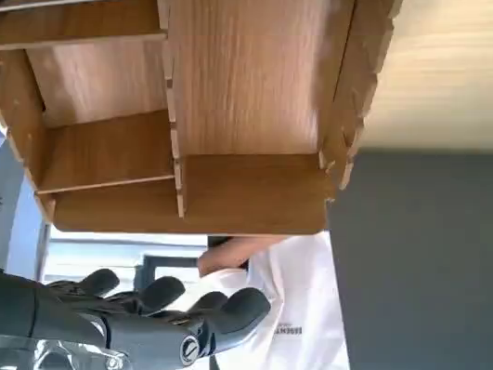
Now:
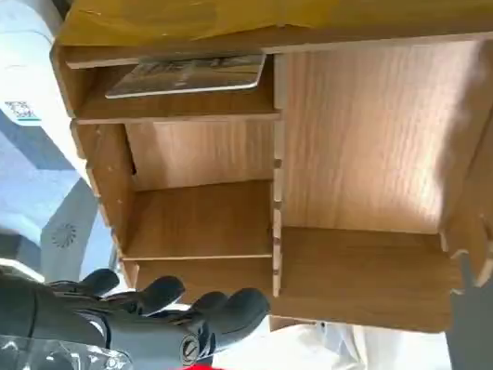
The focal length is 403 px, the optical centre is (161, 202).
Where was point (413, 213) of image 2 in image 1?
[296, 135]
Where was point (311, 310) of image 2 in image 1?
[215, 226]
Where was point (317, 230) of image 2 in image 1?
[218, 156]
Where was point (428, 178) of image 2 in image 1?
[305, 102]
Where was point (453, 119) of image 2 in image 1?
[320, 47]
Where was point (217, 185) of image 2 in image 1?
[124, 117]
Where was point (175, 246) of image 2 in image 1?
[86, 176]
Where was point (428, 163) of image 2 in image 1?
[304, 86]
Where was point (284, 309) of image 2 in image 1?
[189, 226]
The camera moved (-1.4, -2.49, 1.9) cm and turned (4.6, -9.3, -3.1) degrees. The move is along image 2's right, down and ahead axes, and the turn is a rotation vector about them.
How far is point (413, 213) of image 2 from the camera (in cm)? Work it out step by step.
Same point in image 1: (296, 135)
Lens distortion: small
Without the rotation = (296, 135) rotated by (-4.6, 9.3, 3.1) degrees = (375, 174)
Shift in y = 174 - 213 = -39 px
Pixels from centre = 174 - 202 = -28 px
Depth = (focal length · move down - pixels from centre · move ahead) / shift = (403 · (-2.49) - (-28) · 1.9) / (-39) = (-1003.47 - (-53.2)) / (-39) = -950.27 / (-39) = 24.4 cm
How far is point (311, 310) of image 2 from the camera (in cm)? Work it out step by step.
Same point in image 1: (215, 226)
Lens distortion: small
Without the rotation = (215, 226) rotated by (-4.6, 9.3, 3.1) degrees = (282, 265)
Shift in y = 265 - 310 = -45 px
Pixels from centre = 265 - 202 = 63 px
Depth = (focal length · move down - pixels from centre · move ahead) / shift = (403 · (-2.49) - 63 · 1.9) / (-45) = (-1003.47 - 119.7) / (-45) = -1123.17 / (-45) = 25.0 cm
